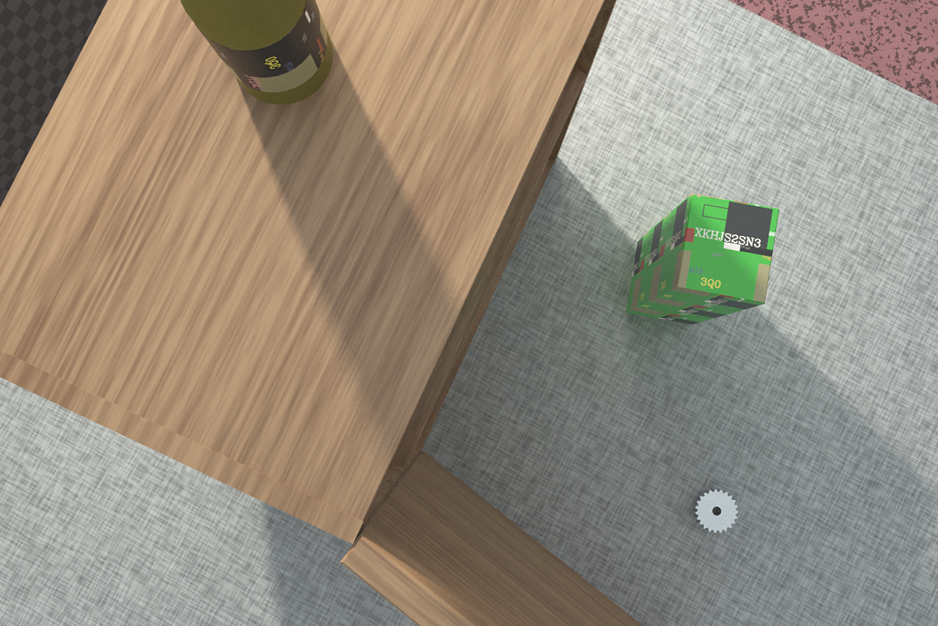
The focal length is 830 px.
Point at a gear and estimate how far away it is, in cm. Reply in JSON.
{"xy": [722, 513], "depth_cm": 78.5}
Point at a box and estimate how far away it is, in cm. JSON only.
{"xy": [703, 261], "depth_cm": 61.6}
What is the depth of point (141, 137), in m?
0.35
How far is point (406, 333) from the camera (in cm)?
34.5
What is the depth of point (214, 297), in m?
0.35
